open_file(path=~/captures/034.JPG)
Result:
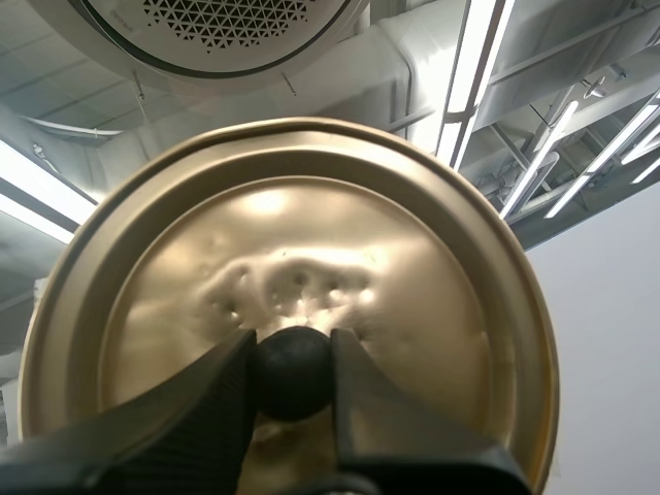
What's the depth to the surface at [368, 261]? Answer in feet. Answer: 0.5 ft.
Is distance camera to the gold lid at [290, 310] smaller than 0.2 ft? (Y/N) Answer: N.
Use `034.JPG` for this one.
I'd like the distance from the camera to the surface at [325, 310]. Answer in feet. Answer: 0.5 ft.
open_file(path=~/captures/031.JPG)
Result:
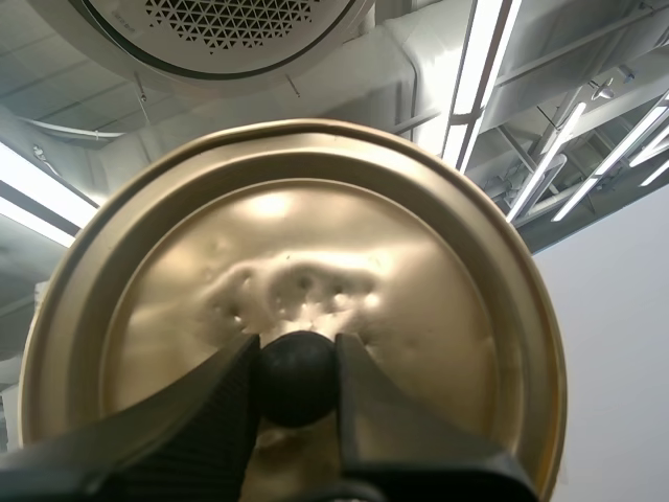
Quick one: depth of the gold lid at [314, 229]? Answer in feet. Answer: 0.5 ft.
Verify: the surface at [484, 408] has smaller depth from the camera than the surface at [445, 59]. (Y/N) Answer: Y.
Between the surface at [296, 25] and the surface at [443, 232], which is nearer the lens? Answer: The surface at [443, 232].
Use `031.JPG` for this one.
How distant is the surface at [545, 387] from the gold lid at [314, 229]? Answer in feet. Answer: 0.3 ft.
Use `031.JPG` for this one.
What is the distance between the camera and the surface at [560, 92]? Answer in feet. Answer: 7.2 ft.
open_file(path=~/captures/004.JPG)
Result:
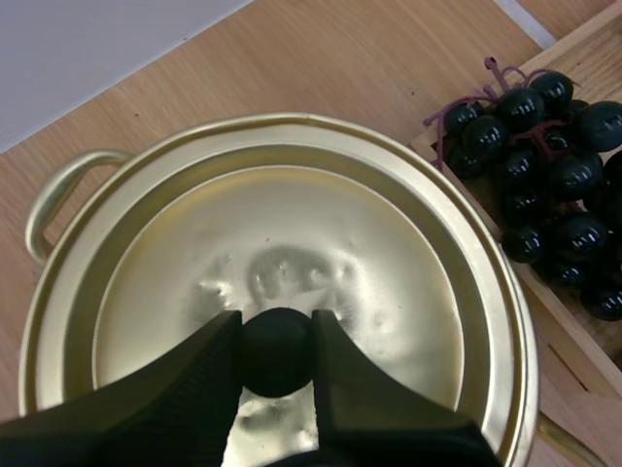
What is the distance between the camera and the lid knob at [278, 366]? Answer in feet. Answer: 0.4 ft.
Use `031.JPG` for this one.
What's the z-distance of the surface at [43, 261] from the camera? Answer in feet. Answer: 7.0 ft.
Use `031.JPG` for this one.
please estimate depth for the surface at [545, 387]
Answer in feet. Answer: 0.4 ft.
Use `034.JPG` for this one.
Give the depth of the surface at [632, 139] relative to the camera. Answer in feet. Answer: 10.8 ft.
